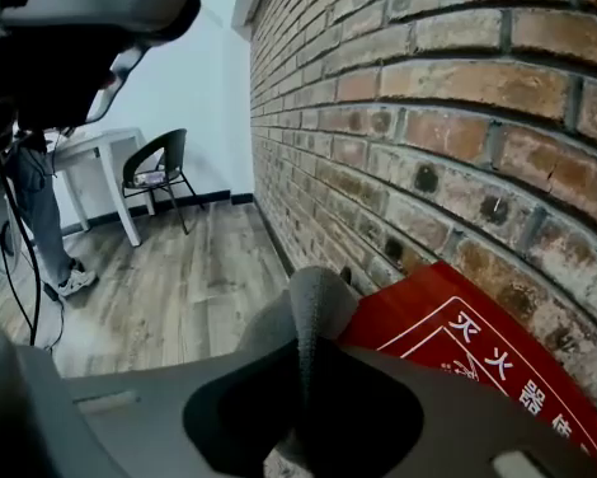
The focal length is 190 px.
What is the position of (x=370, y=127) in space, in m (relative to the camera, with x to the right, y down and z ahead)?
(0.112, -0.179, 0.271)

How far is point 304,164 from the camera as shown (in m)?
0.543

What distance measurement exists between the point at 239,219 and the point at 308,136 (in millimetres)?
1080

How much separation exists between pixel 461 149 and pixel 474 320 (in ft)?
0.548

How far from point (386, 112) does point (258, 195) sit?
1.287 m

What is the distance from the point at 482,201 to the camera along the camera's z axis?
141mm

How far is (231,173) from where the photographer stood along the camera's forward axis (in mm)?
1599

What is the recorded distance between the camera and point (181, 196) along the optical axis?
162.2cm

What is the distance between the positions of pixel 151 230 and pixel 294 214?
1.312 meters

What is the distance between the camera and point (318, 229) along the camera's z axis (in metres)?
0.530

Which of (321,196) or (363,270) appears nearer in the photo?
(363,270)

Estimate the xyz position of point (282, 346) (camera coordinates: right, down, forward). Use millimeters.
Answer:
(-8, 53, 87)

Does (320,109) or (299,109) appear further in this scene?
(299,109)

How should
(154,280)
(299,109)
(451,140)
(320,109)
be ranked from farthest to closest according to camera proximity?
(154,280), (299,109), (320,109), (451,140)

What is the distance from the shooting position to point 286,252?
932 mm

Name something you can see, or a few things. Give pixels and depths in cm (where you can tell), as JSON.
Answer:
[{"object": "grey cloth", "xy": [314, 301], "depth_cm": 10.0}, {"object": "red fire extinguisher box", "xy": [483, 355]}, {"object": "brick wall", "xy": [476, 121]}]

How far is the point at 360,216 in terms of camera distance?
344 millimetres

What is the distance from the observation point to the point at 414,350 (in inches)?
4.08
